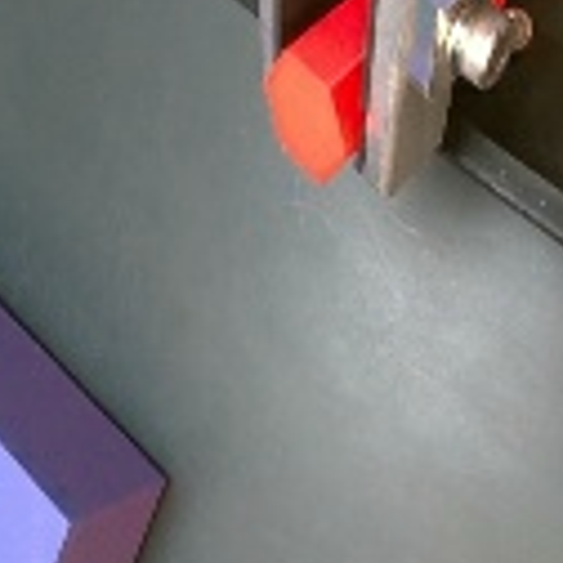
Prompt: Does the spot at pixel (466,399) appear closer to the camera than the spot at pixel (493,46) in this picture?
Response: Nope.

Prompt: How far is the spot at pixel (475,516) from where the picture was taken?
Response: 207 mm.

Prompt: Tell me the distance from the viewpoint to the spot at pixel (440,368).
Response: 212 mm.

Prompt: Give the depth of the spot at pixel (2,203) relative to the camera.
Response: 280 mm.

